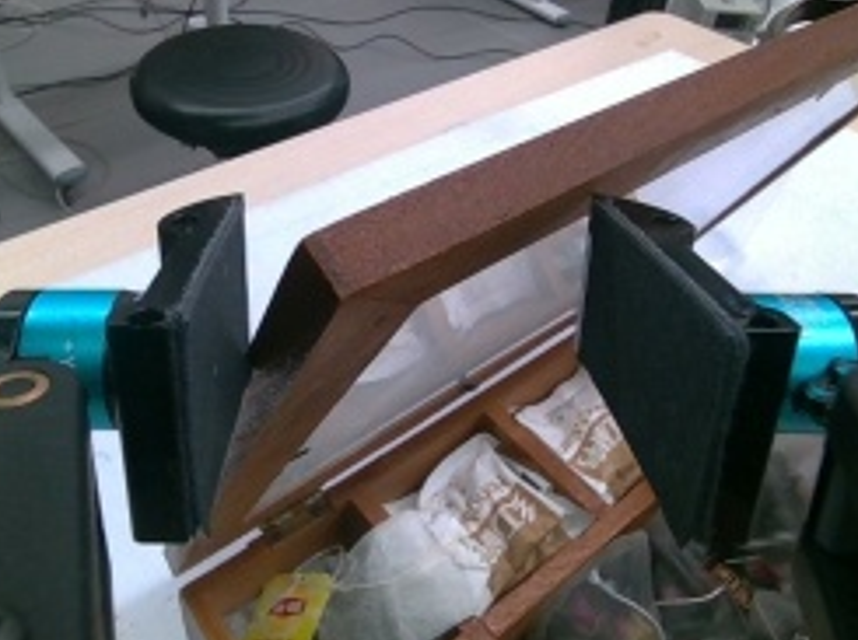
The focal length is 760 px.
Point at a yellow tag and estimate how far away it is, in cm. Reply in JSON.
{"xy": [295, 592], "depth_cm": 24.0}
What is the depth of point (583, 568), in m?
0.245
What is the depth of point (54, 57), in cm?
206.7
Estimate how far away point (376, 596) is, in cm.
23.4
